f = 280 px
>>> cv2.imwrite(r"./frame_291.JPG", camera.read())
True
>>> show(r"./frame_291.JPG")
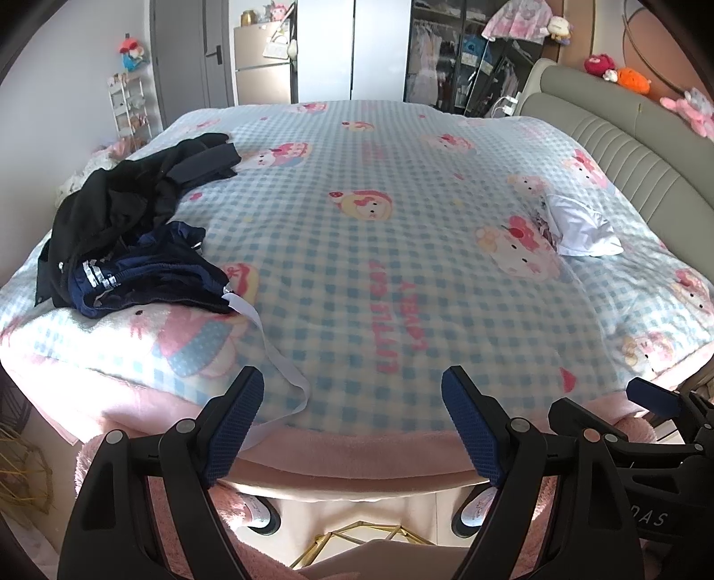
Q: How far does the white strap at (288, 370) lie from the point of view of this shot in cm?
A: 26.7
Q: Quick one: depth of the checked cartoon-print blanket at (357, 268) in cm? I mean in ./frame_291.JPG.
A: 37.1
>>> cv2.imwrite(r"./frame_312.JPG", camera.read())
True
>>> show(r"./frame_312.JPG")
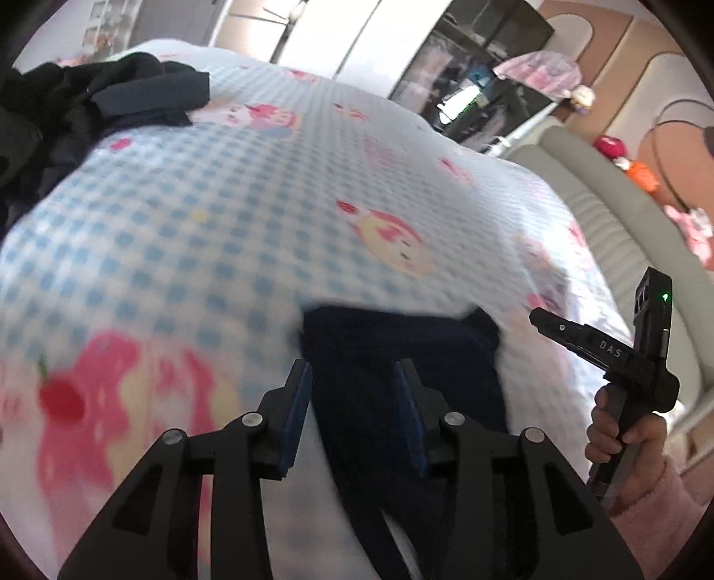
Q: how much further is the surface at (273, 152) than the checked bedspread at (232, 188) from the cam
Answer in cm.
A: 8.7
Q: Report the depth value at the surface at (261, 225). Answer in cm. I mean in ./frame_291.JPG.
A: 43.9
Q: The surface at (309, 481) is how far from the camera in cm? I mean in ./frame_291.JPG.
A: 19.6
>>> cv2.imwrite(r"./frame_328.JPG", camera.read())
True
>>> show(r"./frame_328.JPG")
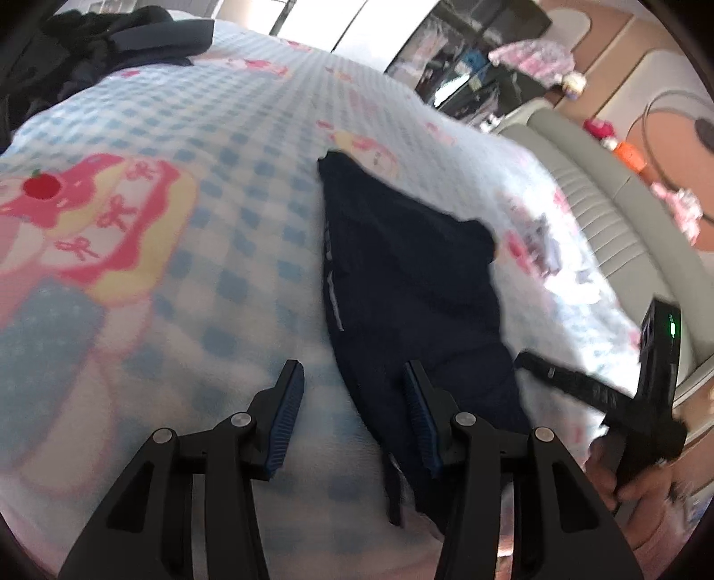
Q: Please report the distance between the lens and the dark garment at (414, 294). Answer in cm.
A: 18.3
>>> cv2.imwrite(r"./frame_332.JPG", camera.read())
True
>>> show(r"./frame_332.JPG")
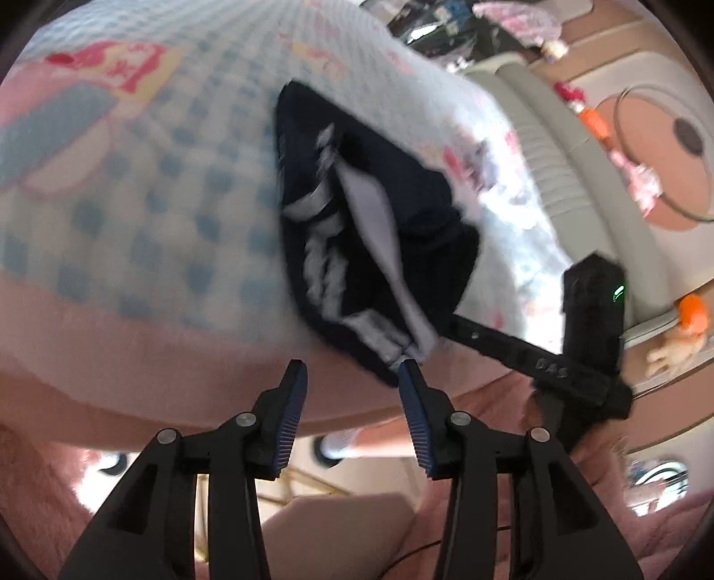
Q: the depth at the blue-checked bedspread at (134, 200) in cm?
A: 8.7
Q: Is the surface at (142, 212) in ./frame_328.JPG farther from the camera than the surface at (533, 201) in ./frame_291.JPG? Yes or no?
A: no
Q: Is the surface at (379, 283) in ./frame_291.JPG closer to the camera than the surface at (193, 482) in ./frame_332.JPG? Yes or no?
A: no
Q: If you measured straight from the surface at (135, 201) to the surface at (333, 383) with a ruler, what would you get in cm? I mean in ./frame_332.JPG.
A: 14.1
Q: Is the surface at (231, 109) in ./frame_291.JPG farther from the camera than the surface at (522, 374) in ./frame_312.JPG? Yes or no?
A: yes
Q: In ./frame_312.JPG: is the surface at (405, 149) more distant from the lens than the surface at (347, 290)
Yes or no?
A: yes
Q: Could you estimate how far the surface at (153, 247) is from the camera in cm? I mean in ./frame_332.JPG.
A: 9.5
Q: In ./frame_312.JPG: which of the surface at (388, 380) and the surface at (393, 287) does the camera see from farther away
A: surface at (393, 287)
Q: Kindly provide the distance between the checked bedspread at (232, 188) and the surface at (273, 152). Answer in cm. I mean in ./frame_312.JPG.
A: 12.6
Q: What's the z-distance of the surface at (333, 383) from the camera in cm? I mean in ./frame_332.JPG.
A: 15.4
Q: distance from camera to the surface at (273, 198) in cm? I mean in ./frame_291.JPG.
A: 50.5
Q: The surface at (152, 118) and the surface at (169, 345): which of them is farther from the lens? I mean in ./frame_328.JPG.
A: surface at (152, 118)
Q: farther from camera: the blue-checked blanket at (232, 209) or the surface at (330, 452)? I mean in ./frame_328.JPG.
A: blue-checked blanket at (232, 209)
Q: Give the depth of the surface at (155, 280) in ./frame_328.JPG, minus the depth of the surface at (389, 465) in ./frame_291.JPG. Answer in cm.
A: -11.2
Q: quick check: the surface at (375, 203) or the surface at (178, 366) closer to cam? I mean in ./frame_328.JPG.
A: surface at (178, 366)
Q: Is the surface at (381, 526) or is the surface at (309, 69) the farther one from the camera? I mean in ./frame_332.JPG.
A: surface at (309, 69)
